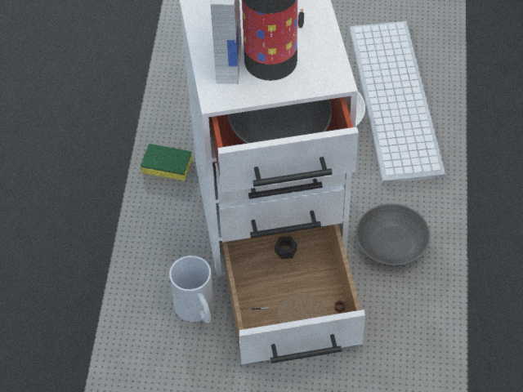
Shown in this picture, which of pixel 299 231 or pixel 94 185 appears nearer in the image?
pixel 299 231

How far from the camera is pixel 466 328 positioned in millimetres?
2267

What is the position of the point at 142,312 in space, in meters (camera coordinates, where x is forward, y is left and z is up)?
(2.301, 0.226, -0.221)

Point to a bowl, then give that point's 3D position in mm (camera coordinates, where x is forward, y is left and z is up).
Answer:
(393,233), at (2391, -260, -75)

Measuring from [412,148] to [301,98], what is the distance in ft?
1.938

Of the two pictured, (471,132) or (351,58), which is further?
(471,132)

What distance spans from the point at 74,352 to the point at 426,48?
1.223 metres

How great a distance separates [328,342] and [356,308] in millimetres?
86

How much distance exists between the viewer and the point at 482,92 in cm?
365.8

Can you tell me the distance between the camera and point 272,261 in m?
2.347

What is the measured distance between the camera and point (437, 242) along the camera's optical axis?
238.1 centimetres

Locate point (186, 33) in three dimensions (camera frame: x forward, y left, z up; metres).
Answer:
(2.054, 0.127, 0.275)

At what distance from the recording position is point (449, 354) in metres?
2.237

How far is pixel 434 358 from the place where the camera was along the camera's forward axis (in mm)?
2232

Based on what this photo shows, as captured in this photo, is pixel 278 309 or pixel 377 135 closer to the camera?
pixel 278 309

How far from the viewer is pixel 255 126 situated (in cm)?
207.7

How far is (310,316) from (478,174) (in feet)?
4.430

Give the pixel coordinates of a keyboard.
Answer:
(395, 103)

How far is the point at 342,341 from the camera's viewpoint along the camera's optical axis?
2218mm
